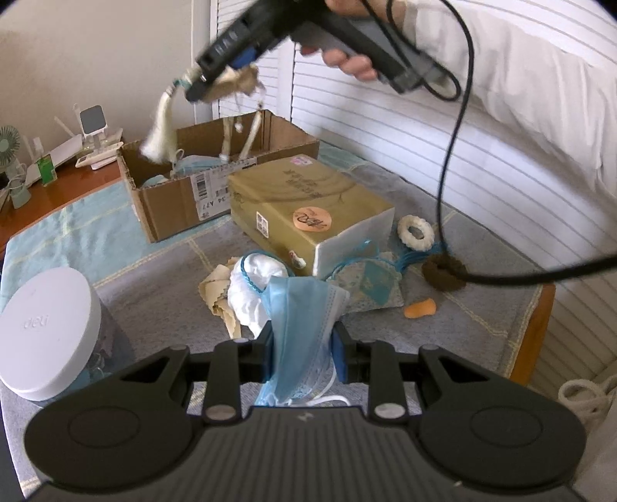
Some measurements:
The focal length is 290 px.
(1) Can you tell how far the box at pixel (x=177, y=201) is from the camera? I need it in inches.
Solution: 10.3 in.
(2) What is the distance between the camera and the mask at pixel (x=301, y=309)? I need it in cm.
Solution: 13.0 cm.
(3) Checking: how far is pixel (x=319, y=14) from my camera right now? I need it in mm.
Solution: 163 mm.
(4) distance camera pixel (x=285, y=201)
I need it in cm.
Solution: 23.1 cm.
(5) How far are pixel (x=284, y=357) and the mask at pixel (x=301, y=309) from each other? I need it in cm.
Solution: 2.3 cm.
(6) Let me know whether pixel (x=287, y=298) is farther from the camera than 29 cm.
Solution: No.
